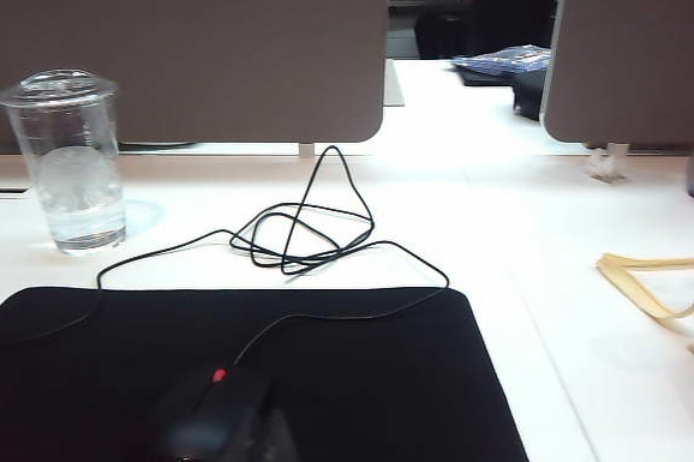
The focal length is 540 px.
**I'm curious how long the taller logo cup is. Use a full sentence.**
Along its longest axis, the taller logo cup measures 0.16 m.

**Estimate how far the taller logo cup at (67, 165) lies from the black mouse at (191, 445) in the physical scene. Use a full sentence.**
A string stretched from the black mouse to the taller logo cup would measure 0.29 m.

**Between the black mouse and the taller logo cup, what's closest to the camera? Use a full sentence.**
Between the black mouse and the taller logo cup, the one closer to the camera is the black mouse.

